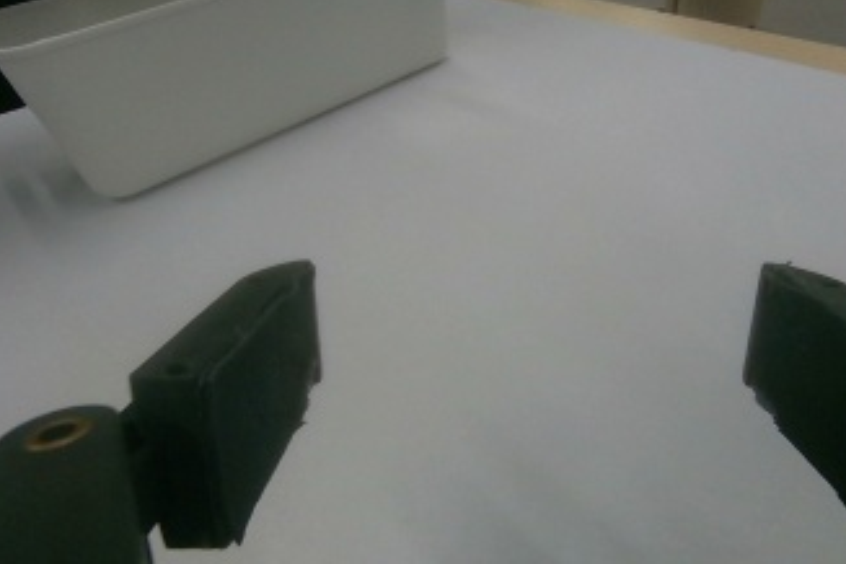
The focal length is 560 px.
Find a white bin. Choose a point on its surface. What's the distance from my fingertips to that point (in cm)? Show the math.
Where the fingertips would meet: at (524, 285), depth ≈ 11.2 cm
White bin: at (172, 63), depth ≈ 31.3 cm
Forward = object depth - fingertip depth = 31.3 - 11.2 = 20.1 cm
Right of the fingertips ≈ -18.1 cm
Down from the fingertips ≈ -11.3 cm
Total distance = sqrt(forward^2 + right^2 + down^2) = sqrt(20.1^2 + (-18.1)^2 + (-11.3)^2) = 29.3 cm
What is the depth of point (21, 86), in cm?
28.5
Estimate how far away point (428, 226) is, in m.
0.29
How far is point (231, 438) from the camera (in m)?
0.07
